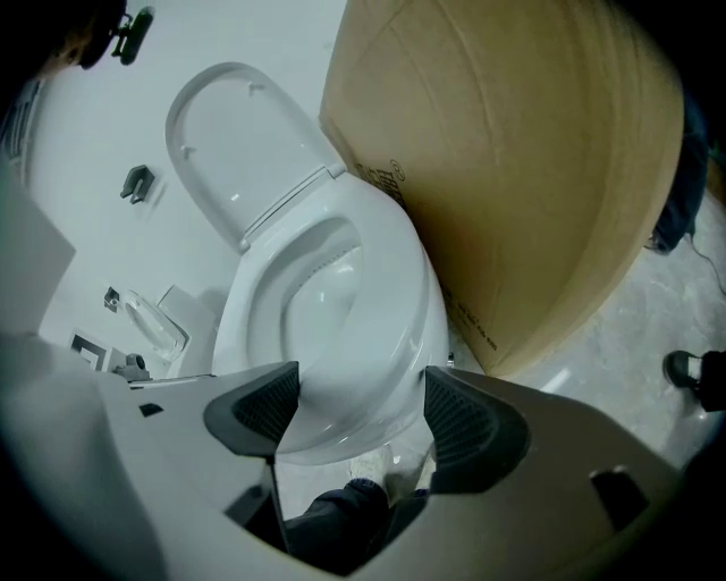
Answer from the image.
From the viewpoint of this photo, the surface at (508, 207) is 86 mm away.
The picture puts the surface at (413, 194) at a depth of 212 mm.
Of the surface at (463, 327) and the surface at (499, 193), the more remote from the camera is the surface at (463, 327).
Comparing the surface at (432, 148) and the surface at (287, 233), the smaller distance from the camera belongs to the surface at (432, 148).
